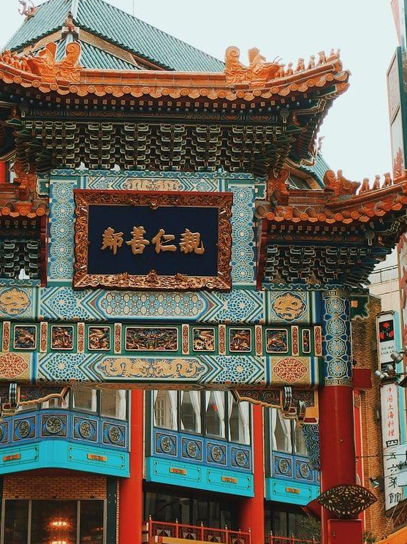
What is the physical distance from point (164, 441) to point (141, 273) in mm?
21485

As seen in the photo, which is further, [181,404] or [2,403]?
[181,404]

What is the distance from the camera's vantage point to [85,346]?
19366mm

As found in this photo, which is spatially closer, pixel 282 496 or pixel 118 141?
pixel 118 141

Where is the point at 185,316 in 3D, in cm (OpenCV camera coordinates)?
(-30, 75, 1964)

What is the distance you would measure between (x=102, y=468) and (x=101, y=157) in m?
19.4

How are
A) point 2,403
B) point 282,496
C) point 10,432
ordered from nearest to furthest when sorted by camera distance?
1. point 2,403
2. point 10,432
3. point 282,496

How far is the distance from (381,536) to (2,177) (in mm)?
21594

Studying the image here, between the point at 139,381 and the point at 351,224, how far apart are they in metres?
4.43

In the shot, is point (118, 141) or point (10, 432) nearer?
point (118, 141)

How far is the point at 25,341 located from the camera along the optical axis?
19356 mm

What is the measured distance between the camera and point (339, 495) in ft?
60.3

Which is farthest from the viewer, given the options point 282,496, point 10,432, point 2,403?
point 282,496

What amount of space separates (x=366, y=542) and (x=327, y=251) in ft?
92.4

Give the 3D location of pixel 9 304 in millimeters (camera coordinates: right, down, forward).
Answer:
(-3272, 547, 19573)

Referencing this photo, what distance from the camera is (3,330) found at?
19.4 metres

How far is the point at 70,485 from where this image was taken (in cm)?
3791

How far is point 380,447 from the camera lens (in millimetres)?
50181

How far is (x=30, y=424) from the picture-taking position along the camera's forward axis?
124 feet

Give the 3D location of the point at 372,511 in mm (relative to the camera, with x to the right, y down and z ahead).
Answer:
(7168, 10174, 49895)

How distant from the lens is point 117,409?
1557 inches

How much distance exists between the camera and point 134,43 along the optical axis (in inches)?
1866

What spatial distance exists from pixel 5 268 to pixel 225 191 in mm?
4043
